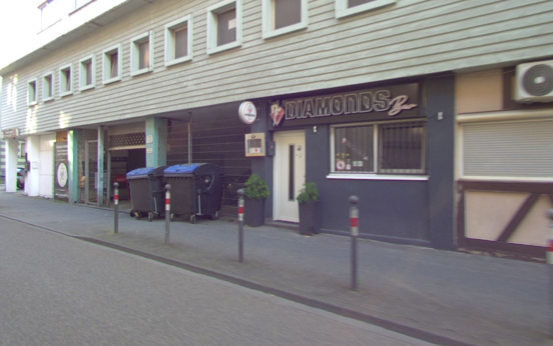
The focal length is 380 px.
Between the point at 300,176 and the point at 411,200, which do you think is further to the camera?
the point at 300,176

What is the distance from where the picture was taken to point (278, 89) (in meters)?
8.16

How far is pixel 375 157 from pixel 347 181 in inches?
27.9

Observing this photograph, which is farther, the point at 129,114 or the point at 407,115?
the point at 129,114

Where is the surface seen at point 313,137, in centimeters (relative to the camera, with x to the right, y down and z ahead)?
(79, -74, 799)

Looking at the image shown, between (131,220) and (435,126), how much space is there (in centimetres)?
845

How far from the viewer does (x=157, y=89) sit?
11059 millimetres

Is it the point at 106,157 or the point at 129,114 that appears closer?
the point at 129,114

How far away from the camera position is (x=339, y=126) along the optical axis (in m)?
7.70

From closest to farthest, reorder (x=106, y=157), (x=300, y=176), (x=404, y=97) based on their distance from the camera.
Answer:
(x=404, y=97) < (x=300, y=176) < (x=106, y=157)

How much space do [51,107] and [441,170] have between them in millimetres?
16010

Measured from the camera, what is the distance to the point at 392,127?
711cm

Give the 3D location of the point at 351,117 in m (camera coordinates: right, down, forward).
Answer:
(1.48, -1.06, 7.38)

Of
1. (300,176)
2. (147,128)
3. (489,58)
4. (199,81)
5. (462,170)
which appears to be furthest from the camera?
(147,128)

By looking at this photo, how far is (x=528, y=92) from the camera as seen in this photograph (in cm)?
531

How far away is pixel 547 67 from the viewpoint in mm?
5223

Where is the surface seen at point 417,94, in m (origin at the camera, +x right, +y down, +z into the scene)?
(2.46, -1.32, 6.56)

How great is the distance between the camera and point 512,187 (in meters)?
5.72

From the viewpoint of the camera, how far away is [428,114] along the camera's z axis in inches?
256

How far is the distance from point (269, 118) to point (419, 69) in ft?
11.9

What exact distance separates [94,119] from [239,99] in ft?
24.4

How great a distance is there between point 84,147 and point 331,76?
12.0 meters

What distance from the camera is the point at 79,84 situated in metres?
14.4
